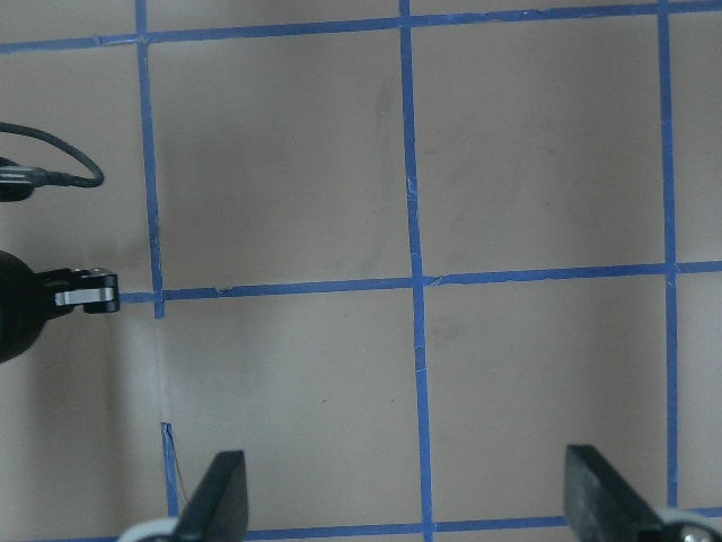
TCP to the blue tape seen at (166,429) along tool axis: 333mm
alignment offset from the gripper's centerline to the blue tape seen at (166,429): left: 203mm and down: 133mm
